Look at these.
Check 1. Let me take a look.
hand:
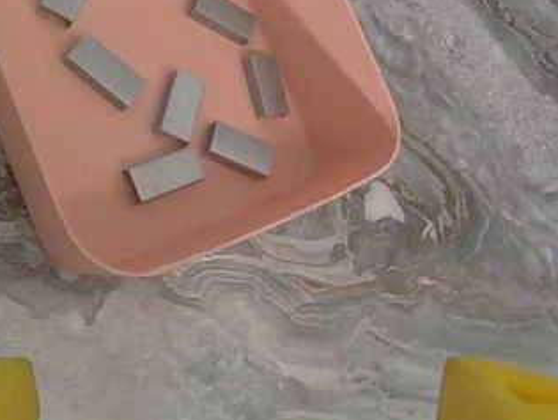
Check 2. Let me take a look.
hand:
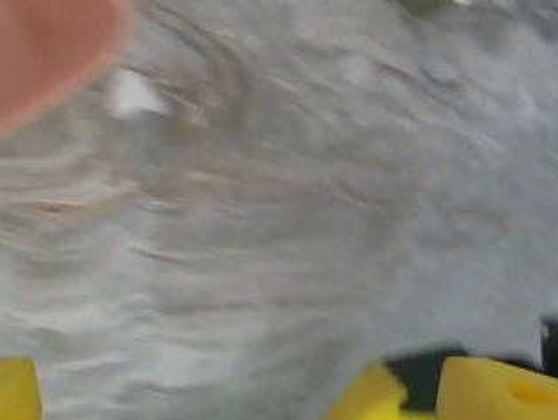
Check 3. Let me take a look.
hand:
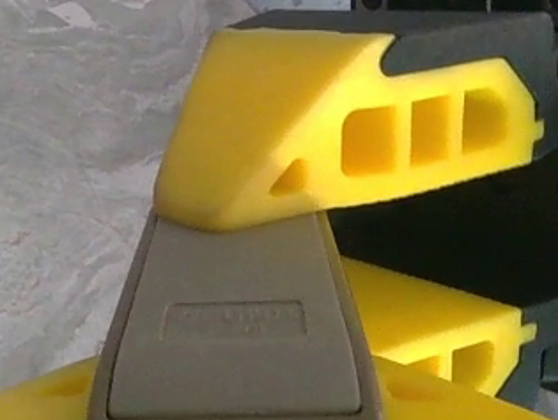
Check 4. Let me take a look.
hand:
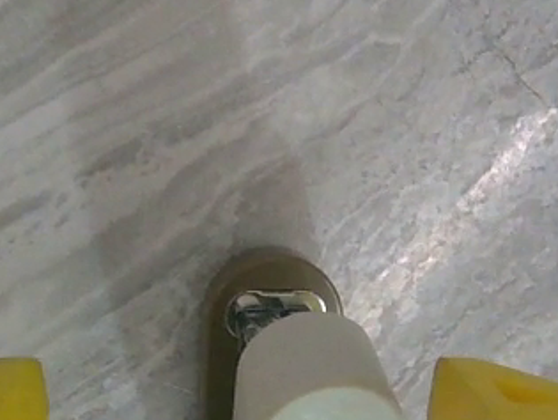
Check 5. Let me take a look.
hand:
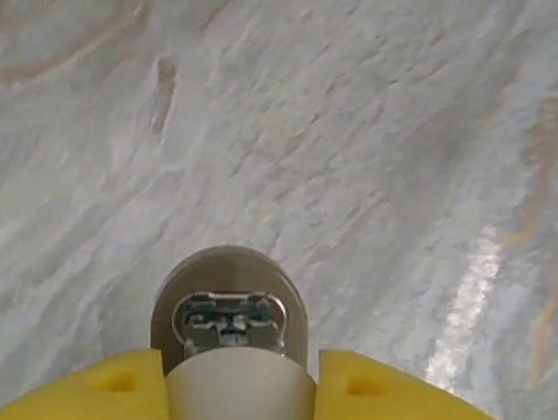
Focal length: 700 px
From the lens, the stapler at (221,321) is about 10.3 cm away.
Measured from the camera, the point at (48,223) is 18.5 cm away.
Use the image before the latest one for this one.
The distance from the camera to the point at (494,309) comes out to 15.6 cm.
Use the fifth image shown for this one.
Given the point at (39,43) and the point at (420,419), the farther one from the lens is the point at (39,43).
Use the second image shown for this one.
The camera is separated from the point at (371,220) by 31.8 cm.
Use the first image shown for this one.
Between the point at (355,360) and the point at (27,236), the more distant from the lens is the point at (355,360).
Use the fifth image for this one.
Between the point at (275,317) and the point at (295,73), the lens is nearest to the point at (275,317).
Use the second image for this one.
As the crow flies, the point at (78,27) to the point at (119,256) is 7.4 cm.
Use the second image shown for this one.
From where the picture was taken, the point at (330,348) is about 28.5 cm away.
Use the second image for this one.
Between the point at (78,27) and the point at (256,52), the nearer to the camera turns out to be the point at (78,27).
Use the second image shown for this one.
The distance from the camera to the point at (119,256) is 22.4 cm.
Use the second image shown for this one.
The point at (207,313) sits 24.5 cm from the camera.
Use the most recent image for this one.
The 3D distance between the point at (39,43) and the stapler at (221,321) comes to 12.8 cm.
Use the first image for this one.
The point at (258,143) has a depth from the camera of 26.0 cm.
